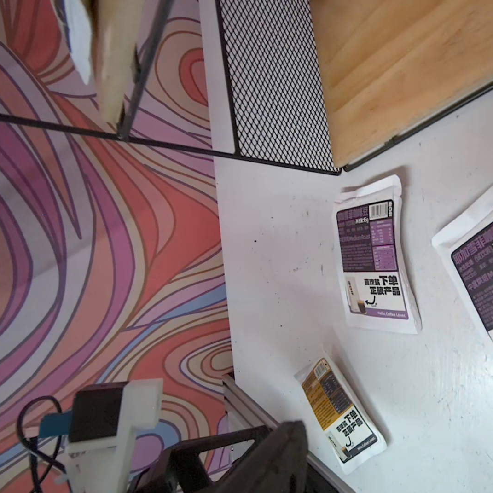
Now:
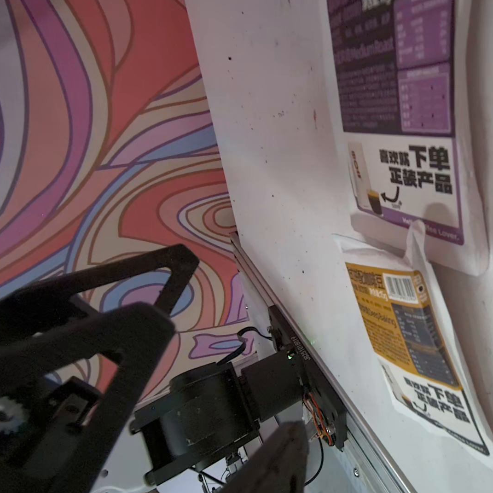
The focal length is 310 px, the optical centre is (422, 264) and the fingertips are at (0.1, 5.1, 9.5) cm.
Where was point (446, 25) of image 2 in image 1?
[391, 232]
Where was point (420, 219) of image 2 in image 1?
[387, 310]
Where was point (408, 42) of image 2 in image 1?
[376, 236]
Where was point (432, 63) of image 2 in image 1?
[387, 244]
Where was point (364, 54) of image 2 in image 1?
[356, 239]
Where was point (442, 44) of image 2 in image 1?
[390, 238]
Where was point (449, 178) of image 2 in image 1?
[398, 288]
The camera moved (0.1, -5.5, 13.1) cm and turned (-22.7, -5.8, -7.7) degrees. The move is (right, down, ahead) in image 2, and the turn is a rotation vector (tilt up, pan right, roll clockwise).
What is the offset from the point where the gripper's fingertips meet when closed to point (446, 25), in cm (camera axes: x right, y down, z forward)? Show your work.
In image 1: (391, 232)
Lens distortion: small, but non-square pixels can throw off triangulation
Depth by eye ≈ 9.9 cm
Right of the camera ≈ 0.8 cm
Down from the camera ≈ -7.2 cm
From the fingertips = (right, down, depth) - fingertips = (0.8, -7.2, 9.9) - (0.1, 5.1, 9.5) = (0.7, -12.3, 0.4) cm
Is that point where the fingertips would close? no
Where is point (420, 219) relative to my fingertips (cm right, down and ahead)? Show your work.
In image 1: (387, 310)
Lens distortion: small, but non-square pixels can throw off triangulation
Depth by eye ≈ 14.3 cm
Right of the camera ≈ -0.1 cm
Down from the camera ≈ -1.9 cm
From the fingertips = (right, down, depth) - fingertips = (-0.1, -1.9, 14.3) - (0.1, 5.1, 9.5) = (-0.2, -7.0, 4.8) cm
Is that point where the fingertips would close? no
